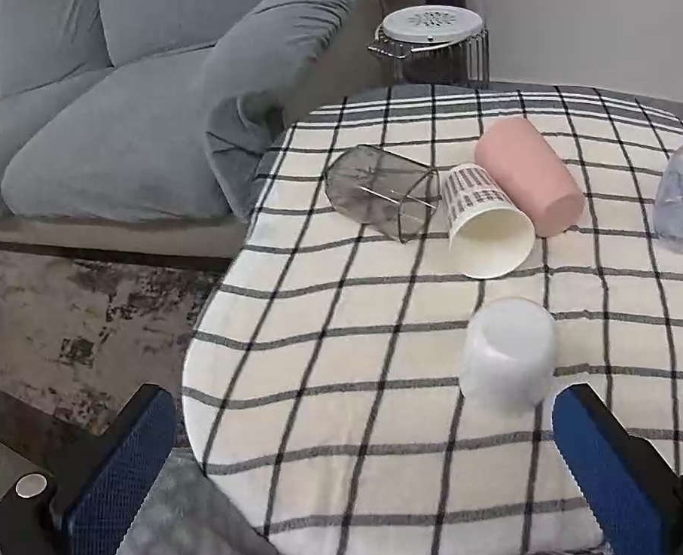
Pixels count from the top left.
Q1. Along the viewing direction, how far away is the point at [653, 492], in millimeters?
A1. In this image, the depth of the point at [653, 492] is roughly 63 millimeters.

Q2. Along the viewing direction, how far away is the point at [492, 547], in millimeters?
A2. In this image, the depth of the point at [492, 547] is roughly 240 millimeters.

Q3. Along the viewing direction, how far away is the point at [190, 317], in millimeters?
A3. In this image, the depth of the point at [190, 317] is roughly 1026 millimeters.

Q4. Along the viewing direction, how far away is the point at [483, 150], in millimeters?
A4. In this image, the depth of the point at [483, 150] is roughly 413 millimeters.

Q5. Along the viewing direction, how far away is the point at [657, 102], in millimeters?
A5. In this image, the depth of the point at [657, 102] is roughly 1214 millimeters.

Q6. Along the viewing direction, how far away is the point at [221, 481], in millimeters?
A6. In this image, the depth of the point at [221, 481] is roughly 299 millimeters.

